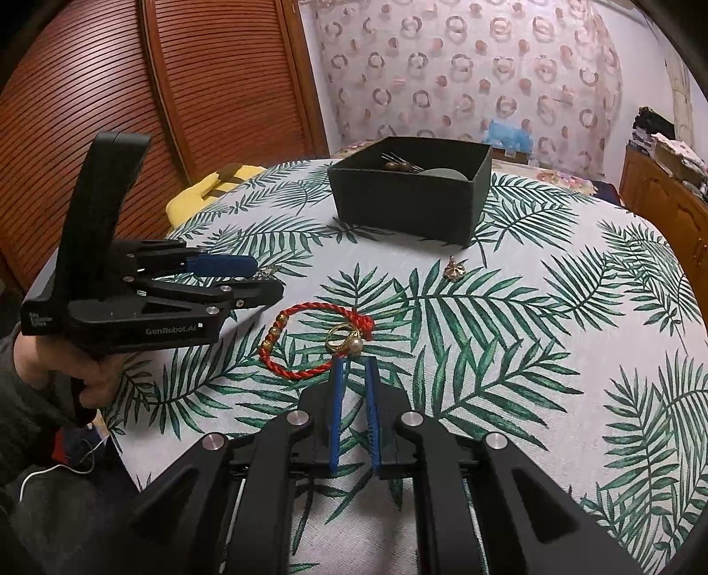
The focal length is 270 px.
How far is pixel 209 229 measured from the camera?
323 mm

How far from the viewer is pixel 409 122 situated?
177.3 centimetres

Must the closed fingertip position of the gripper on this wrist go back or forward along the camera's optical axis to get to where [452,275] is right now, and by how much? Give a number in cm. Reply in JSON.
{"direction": "forward", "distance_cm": 5.2}

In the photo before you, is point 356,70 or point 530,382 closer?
point 530,382

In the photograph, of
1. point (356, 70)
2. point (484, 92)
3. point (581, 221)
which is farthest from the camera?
point (356, 70)

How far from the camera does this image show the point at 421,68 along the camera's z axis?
1406 millimetres

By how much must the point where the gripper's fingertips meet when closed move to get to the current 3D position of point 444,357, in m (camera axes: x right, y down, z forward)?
(0.049, -0.005, 0.011)

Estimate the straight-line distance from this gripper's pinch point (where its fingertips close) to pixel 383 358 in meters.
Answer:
0.024

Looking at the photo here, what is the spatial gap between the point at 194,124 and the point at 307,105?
686 millimetres

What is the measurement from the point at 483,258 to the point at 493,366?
0.308 feet

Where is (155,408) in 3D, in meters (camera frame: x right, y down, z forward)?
(-0.136, 0.076, 0.140)

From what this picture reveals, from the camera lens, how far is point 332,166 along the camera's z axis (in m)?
0.226

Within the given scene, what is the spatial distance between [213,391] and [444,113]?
85.90 inches

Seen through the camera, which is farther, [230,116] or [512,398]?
[230,116]

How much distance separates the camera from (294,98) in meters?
1.064

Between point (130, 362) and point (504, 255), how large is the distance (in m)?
0.325

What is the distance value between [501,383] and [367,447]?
7.5 centimetres

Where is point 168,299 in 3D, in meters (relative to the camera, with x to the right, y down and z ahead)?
(-0.102, 0.000, 0.126)

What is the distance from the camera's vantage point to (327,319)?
17.5 centimetres

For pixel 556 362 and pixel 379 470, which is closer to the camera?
pixel 379 470

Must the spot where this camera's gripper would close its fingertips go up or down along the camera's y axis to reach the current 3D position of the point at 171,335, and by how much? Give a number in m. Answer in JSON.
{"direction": "up", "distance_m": 0.019}

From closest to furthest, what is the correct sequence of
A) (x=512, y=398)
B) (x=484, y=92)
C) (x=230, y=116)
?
(x=512, y=398) → (x=230, y=116) → (x=484, y=92)

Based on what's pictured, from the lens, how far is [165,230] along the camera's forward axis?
2.531 ft

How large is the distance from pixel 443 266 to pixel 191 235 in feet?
1.071

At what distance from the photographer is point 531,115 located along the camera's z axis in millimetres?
1275

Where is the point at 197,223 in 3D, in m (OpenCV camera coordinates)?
(-0.236, -0.114, 0.355)

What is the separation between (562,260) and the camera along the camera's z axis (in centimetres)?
17.4
